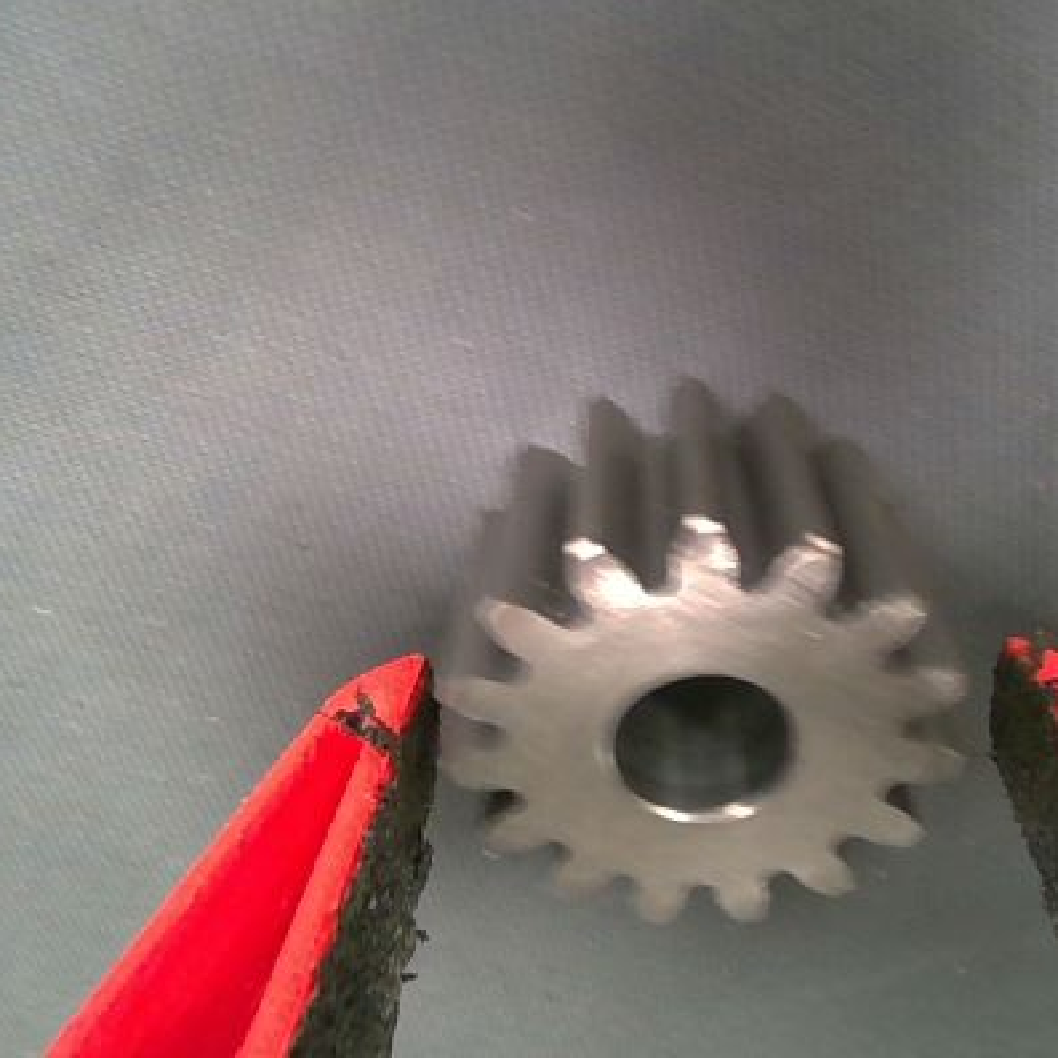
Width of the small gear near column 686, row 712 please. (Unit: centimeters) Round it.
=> 4 centimetres.
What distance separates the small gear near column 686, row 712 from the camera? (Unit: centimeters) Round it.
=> 9 centimetres.
